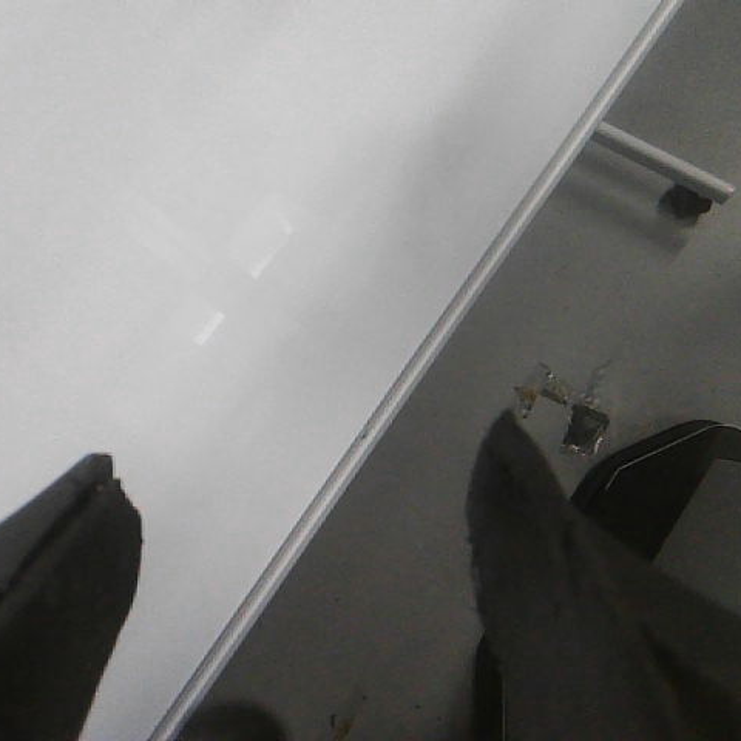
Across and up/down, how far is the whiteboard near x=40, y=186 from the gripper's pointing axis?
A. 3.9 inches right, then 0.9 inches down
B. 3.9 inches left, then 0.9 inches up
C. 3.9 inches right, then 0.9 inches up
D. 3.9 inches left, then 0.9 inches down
B
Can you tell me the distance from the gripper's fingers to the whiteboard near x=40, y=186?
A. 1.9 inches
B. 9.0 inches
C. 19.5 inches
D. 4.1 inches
B
